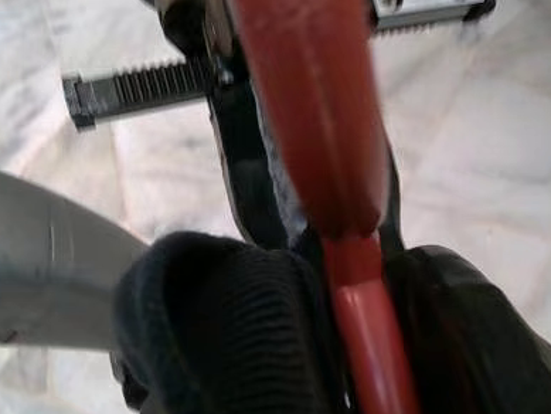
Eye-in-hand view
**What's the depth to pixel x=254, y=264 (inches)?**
2.9 inches

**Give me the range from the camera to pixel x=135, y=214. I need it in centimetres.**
109.2 centimetres

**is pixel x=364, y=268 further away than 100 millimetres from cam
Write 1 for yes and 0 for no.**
0

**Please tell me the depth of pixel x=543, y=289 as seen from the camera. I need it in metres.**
0.842 metres

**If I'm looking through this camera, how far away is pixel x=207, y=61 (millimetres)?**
175 millimetres

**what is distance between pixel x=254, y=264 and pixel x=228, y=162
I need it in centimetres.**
11.4 centimetres

